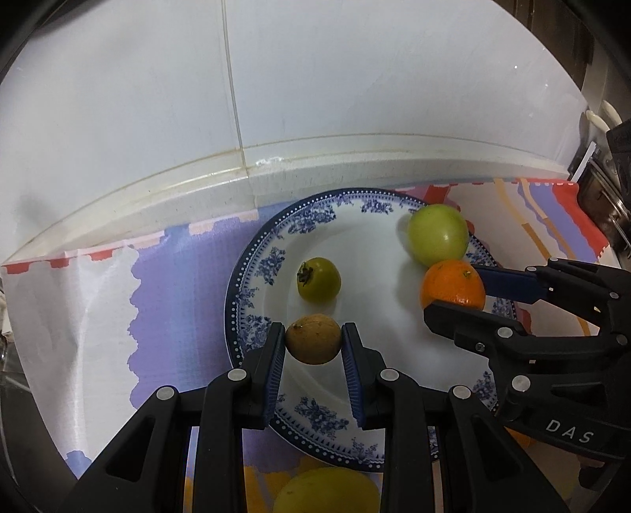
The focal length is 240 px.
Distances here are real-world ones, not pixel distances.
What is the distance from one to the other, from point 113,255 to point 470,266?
0.274m

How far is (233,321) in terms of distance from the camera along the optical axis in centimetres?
13.9

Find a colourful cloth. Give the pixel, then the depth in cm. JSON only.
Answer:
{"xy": [178, 292], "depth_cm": 16.4}

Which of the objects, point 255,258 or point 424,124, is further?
point 424,124

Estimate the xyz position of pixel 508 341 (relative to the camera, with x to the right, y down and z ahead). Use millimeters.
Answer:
(73, 27, 65)

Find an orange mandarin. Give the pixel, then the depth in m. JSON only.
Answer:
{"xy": [452, 284], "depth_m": 0.109}

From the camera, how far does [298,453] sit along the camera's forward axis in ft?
0.356

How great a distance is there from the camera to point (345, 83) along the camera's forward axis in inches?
5.61

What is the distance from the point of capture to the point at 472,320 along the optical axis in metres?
0.089

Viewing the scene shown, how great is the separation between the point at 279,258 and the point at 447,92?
0.718ft

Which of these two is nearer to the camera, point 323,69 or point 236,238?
point 323,69

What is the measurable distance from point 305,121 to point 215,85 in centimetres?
7.5

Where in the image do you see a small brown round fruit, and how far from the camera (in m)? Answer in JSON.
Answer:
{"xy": [314, 343], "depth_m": 0.107}

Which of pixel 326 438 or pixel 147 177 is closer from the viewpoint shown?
pixel 326 438

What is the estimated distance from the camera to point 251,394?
7.2 cm

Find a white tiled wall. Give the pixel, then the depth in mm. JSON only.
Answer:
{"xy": [316, 79], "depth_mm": 136}

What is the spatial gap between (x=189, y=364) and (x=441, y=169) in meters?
0.291

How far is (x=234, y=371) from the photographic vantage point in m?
0.078

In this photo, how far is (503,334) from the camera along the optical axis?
7.0 cm

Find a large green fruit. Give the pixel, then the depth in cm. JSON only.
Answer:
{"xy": [438, 235], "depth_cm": 14.9}

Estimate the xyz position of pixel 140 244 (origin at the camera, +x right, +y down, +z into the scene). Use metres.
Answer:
(-0.154, -0.021, 0.177)

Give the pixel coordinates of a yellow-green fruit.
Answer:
(327, 493)

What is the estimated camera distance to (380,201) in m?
0.207
